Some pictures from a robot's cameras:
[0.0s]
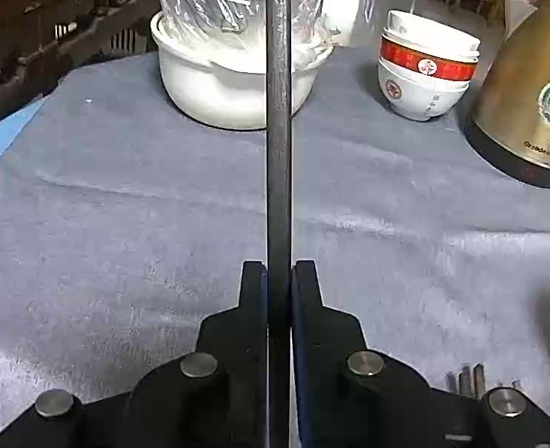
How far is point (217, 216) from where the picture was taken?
349 millimetres
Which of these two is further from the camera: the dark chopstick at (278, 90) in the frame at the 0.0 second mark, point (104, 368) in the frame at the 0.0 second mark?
point (104, 368) in the frame at the 0.0 second mark
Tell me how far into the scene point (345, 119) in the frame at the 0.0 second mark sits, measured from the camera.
497 millimetres
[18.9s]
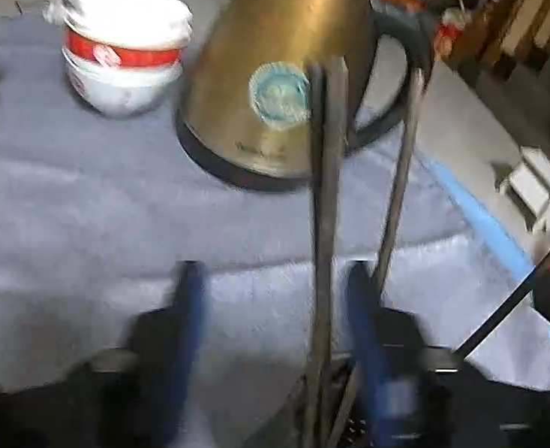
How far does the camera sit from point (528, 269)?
465 millimetres
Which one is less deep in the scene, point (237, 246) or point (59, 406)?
point (59, 406)
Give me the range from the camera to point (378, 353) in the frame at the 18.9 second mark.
87 millimetres
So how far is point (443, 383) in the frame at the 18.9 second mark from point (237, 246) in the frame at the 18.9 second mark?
302 millimetres
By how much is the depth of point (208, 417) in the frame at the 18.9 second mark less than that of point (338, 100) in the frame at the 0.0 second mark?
264 millimetres
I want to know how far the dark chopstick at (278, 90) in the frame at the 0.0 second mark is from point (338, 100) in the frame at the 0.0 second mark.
430 millimetres
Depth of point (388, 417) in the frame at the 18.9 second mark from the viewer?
77 millimetres
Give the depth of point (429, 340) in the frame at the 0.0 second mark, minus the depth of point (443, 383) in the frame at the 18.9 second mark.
217 millimetres
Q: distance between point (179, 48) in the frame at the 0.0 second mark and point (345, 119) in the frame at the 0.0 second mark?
206 millimetres
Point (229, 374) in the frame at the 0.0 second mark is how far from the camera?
84 millimetres
